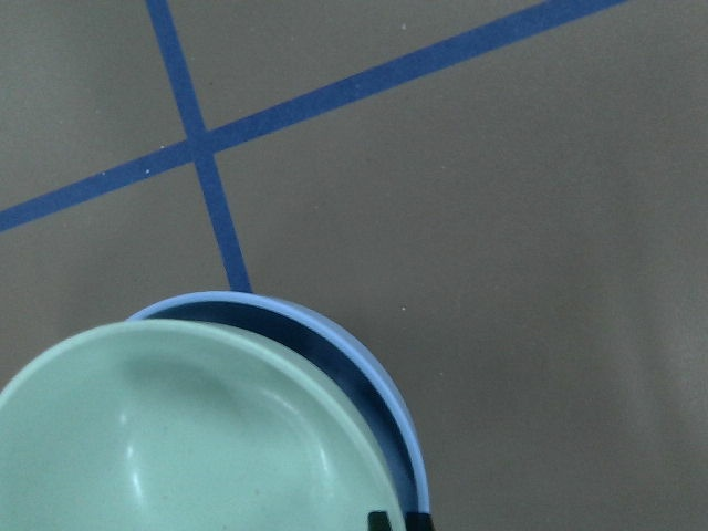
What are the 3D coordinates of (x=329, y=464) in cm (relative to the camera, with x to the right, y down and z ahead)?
(-0.9, 7.1, 18.0)

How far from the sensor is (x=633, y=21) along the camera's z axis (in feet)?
0.588

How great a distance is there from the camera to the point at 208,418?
18.8 centimetres

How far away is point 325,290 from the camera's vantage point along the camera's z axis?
0.710 feet

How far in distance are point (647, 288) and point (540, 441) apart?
7.2 cm

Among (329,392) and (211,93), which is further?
(211,93)

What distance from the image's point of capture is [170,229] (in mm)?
232

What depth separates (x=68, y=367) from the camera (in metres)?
0.176

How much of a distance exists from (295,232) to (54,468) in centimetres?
12.5

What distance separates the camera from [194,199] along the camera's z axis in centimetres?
22.8

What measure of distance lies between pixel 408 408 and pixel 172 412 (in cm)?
9.3

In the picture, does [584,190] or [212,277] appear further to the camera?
[212,277]

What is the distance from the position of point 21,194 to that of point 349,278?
6.74 inches

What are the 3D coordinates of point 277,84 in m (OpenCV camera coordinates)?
(-0.032, -0.075, 0.213)

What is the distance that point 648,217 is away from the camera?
18.4cm

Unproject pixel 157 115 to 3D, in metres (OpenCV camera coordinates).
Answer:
(-0.088, -0.066, 0.228)

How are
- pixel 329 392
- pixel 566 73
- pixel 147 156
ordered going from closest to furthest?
pixel 329 392
pixel 566 73
pixel 147 156

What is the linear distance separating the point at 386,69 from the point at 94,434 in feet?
0.582

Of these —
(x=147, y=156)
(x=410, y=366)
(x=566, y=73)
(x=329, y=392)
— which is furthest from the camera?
(x=147, y=156)

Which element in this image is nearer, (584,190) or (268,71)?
(584,190)

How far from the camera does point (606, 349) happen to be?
0.628ft

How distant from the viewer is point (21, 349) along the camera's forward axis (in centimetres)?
26.0

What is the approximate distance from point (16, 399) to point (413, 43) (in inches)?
7.60
